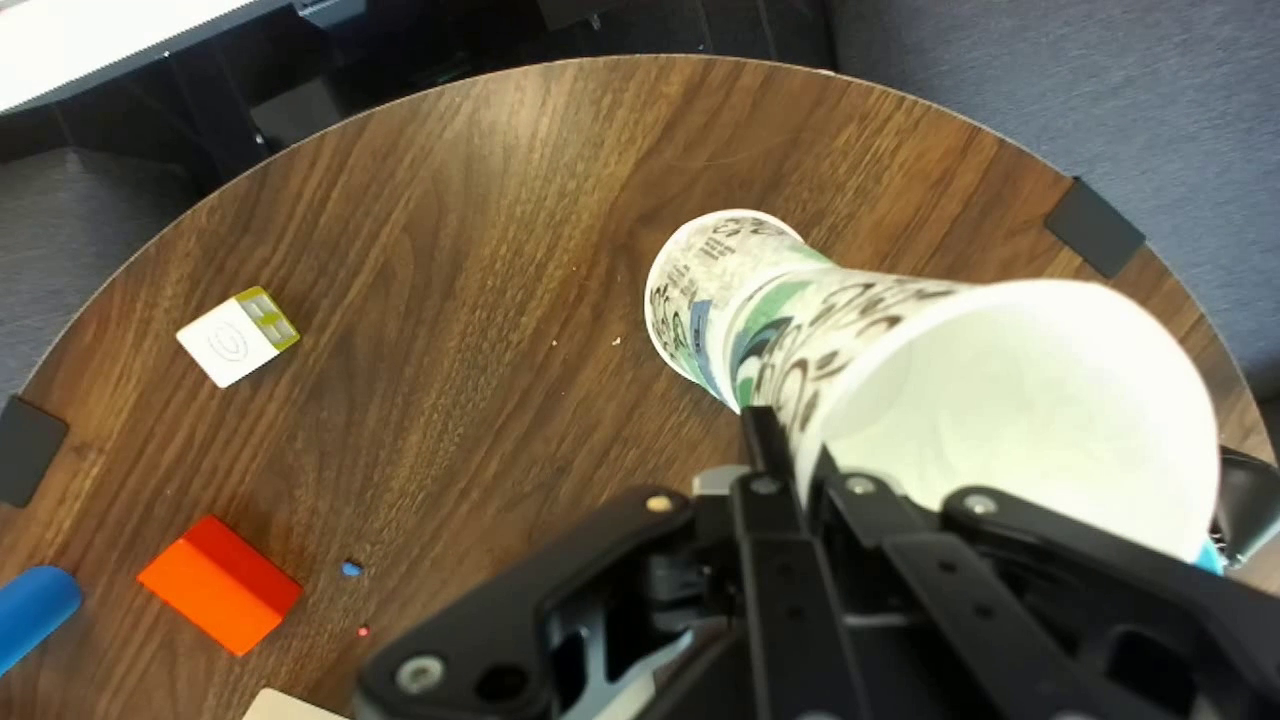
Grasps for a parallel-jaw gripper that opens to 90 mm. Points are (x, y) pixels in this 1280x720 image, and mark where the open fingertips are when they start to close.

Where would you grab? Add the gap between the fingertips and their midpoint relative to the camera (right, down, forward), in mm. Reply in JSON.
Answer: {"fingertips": [[178, 497], [298, 633]], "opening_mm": 90, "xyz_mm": [-198, 99, 359]}

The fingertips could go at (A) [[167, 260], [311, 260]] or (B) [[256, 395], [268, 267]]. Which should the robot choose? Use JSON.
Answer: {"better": "B", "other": "slips"}

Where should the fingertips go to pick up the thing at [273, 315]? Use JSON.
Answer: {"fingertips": [[213, 405], [294, 258]]}

